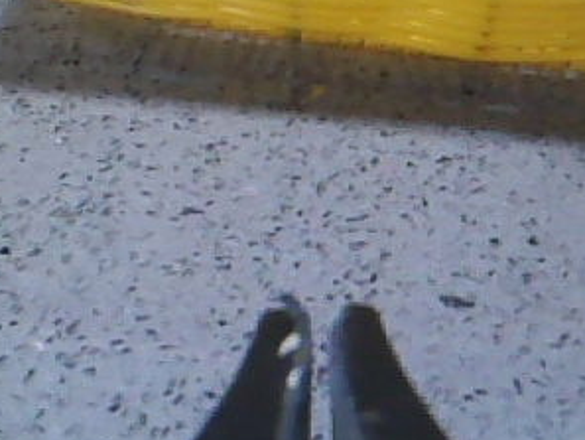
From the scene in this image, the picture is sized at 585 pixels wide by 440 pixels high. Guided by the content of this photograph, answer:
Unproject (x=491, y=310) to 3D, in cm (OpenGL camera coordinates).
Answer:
(3.6, -1.6, -17.8)

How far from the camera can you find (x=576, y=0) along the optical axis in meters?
0.194

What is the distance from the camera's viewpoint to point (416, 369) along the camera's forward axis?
16.9cm

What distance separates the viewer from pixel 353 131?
0.703ft

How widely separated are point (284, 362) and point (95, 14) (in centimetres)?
16.9

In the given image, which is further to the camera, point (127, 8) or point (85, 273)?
point (127, 8)

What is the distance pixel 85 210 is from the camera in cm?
19.6

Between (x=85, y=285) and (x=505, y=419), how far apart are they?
0.257 feet

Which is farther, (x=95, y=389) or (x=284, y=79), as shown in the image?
(x=284, y=79)

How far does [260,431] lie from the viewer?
0.287ft

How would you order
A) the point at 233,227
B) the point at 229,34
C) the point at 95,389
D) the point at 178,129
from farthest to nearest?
the point at 229,34 > the point at 178,129 > the point at 233,227 > the point at 95,389

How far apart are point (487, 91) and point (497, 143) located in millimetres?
18

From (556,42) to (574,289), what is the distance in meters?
0.059

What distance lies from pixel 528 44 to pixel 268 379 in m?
0.140

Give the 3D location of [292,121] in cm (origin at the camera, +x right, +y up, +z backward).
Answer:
(0.0, 2.2, -21.6)

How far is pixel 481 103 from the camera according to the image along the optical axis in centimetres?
22.1

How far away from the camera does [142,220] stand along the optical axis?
0.193 metres

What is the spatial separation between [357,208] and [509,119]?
0.151 ft

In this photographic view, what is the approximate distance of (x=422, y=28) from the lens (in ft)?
0.696

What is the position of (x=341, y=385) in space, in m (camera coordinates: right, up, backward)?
(0.005, -0.016, -0.095)

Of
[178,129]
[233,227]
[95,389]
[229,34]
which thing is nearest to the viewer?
[95,389]

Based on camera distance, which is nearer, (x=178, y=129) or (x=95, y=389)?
(x=95, y=389)

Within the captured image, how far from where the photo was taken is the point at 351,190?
20.0 centimetres
